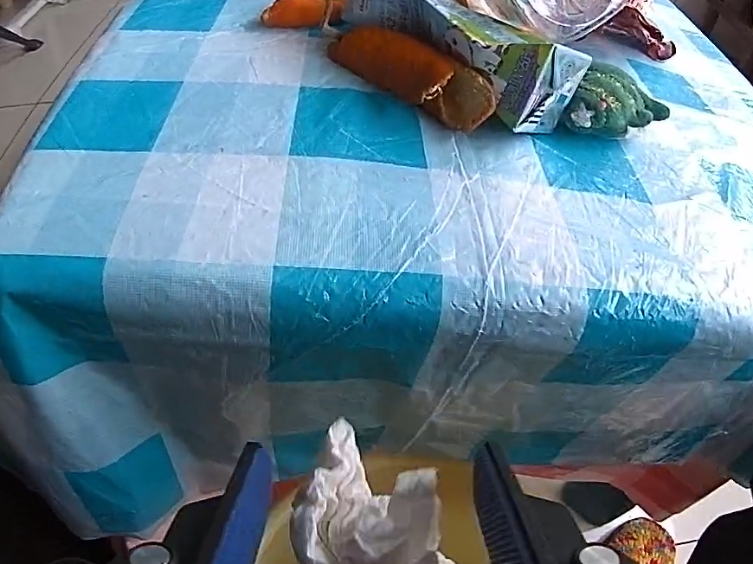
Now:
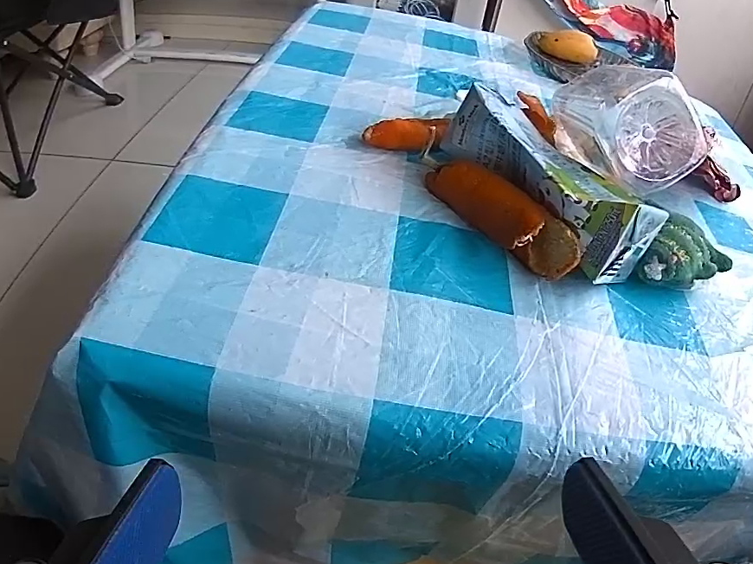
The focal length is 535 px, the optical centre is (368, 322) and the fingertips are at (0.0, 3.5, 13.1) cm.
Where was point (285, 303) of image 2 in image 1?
[178, 183]
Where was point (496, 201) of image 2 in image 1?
[401, 57]
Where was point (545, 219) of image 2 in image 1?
[454, 68]
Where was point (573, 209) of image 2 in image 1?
[482, 55]
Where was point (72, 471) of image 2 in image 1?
out of view
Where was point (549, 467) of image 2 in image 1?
[479, 323]
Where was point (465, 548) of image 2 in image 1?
[412, 431]
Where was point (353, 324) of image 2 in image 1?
[250, 194]
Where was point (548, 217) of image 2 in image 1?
[457, 67]
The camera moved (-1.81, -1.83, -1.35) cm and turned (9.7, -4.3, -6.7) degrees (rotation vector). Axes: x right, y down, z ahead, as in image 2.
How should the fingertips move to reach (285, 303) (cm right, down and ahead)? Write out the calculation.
Match in image 1: (178, 183)
Lens distortion: too large to triangulate
Depth ≈ 20.5 cm
Right of the camera = (x − centre x) × depth / focal length = (285 − 368) × 20.5 / 535 = -3.2 cm
Down from the camera = (y − centre y) × depth / focal length = (303 − 322) × 20.5 / 535 = -0.7 cm
From the fingertips = (right, down, depth) − fingertips = (-3.2, -0.7, 20.5) − (0.0, 3.5, 13.1) = (-3.2, -4.2, 7.4) cm
Between the fingers? no
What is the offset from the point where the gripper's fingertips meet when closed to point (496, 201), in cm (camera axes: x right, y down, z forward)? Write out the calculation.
Match in image 1: (401, 57)
Lens distortion: large, but it has little effect on this depth
Without the rotation = (401, 57) rotated by (-9.7, 4.3, 6.7) degrees = (462, 167)
Parallax in x = 462 − 496 = -34 px
Pixels from centre = 462 − 368 = 94 px
Depth = (focal length × move right − pixels from centre × move ahead) / parallax = (535 × (-1.81) − 94 × (-1.35)) / (-34) = (-968.35 − (-126.9)) / (-34) = -841.45 / (-34) = 24.7 cm
Right of the camera ≈ 6.1 cm
Down from the camera ≈ -5.8 cm
From the fingertips = (right, down, depth) − fingertips = (6.1, -5.8, 24.7) − (0.0, 3.5, 13.1) = (6.1, -9.3, 11.6) cm
Between the fingers? no
